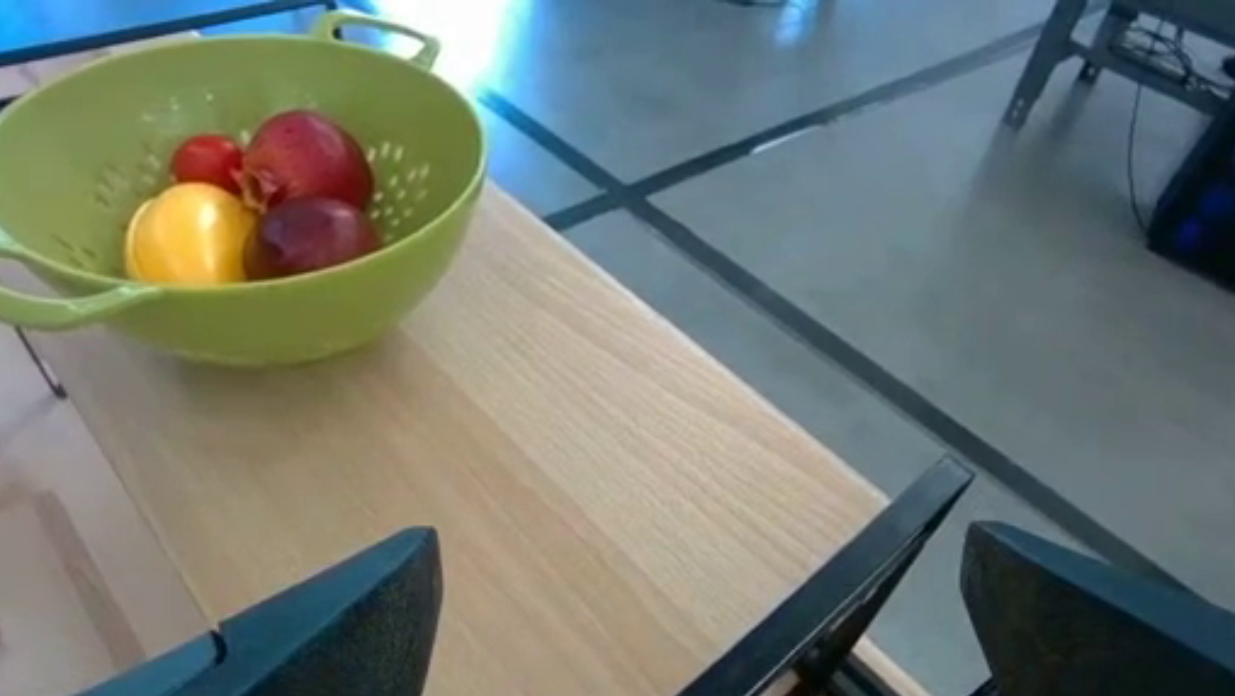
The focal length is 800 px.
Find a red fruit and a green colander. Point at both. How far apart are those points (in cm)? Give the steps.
Red fruit: pixel (302, 161), depth ≈ 28.0 cm
Green colander: pixel (76, 147), depth ≈ 26.7 cm
Gap in the image plane ≈ 7.2 cm
Depth gap = 28.0 − 26.7 = 1.3 cm
Total distance = √(gap in the image plane² + depth gap²) = √(7.2² + 1.3²) = 7.3 cm
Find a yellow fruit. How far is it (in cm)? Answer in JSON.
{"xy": [190, 227], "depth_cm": 26.3}
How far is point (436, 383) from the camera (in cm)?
29.0
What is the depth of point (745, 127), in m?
2.492
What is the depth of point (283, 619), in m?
0.077
